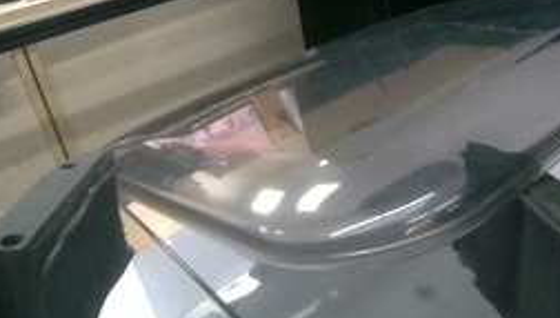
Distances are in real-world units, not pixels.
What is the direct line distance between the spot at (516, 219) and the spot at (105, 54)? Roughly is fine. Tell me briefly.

Just about 142 cm.

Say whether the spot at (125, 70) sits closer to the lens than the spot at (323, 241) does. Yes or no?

no

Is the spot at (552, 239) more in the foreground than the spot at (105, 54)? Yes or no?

yes

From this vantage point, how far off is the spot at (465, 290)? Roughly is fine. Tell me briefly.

The depth is 24 cm.

